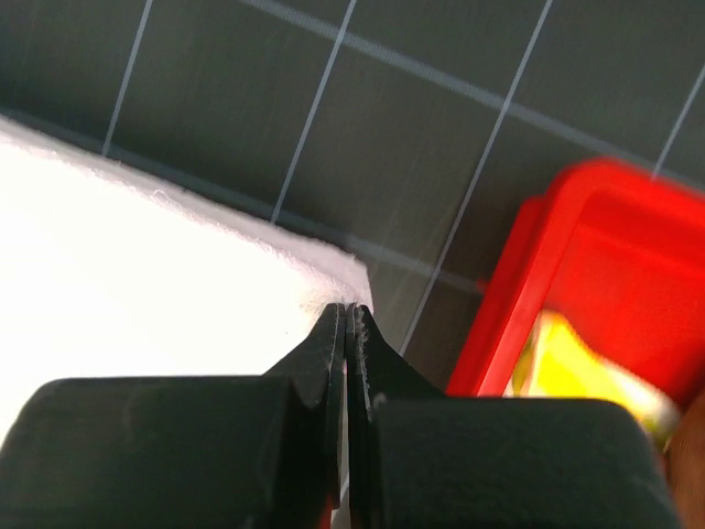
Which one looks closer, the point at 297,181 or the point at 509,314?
the point at 509,314

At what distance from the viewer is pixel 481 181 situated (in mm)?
262

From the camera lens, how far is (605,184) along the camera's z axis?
187mm

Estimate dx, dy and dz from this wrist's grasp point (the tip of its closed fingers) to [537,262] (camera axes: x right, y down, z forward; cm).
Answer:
(8.5, -1.9, 4.4)

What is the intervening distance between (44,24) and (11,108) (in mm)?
50

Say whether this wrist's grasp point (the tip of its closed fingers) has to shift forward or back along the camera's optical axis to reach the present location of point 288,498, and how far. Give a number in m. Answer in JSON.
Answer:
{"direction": "back", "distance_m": 0.104}

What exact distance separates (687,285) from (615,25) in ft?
0.55

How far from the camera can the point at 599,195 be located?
0.19 meters

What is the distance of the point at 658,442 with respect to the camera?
268mm

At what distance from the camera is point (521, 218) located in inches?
9.95

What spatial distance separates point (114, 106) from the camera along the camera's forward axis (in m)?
0.24

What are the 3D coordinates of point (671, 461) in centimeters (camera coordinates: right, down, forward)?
(19.4, 12.1, 26.2)

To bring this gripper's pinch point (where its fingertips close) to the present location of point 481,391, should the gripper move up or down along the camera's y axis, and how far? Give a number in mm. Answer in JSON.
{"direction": "down", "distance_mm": 42}

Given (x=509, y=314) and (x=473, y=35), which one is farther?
(x=473, y=35)

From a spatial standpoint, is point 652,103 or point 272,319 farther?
point 652,103

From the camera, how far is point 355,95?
25.0 cm

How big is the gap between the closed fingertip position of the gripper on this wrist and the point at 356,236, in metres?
0.12

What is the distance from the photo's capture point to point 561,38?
251mm

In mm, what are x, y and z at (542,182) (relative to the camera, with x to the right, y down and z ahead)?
(116, -50, 264)

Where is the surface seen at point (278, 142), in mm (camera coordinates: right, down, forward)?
(-44, -71, 252)

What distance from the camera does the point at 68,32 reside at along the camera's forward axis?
0.774 feet

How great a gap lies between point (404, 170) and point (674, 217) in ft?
0.45

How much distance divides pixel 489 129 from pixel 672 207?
107mm

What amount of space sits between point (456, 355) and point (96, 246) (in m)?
0.21

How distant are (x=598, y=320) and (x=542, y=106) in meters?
0.14
